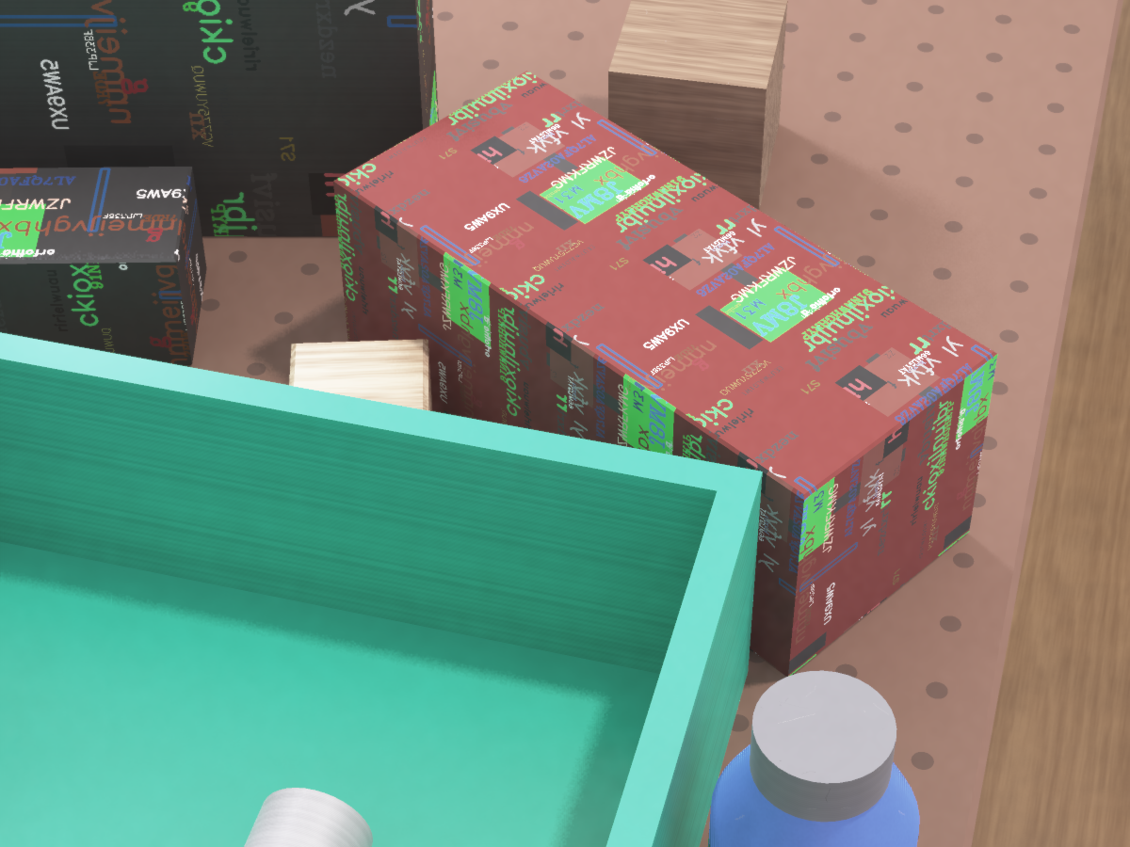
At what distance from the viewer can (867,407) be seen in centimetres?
61.0

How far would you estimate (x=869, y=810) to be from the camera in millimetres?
501

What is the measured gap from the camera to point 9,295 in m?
0.705

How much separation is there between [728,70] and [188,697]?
0.870ft

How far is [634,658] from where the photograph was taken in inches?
24.86

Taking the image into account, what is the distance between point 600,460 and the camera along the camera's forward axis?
23.16 inches

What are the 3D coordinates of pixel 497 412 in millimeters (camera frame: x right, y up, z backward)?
(-19, 3, -677)

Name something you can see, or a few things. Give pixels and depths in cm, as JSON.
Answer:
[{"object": "block", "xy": [703, 86], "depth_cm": 74.6}]

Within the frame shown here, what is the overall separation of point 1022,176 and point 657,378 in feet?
0.736

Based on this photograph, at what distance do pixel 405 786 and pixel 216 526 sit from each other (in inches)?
3.52

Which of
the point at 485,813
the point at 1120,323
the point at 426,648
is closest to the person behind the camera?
the point at 485,813

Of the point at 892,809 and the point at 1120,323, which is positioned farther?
the point at 1120,323

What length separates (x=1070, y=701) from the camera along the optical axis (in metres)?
1.408

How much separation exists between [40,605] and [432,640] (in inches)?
4.25

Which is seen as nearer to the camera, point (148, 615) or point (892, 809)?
point (892, 809)

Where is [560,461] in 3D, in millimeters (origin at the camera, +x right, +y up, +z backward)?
(-1, -9, -588)

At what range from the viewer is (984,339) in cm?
73.2

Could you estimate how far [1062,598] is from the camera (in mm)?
1466
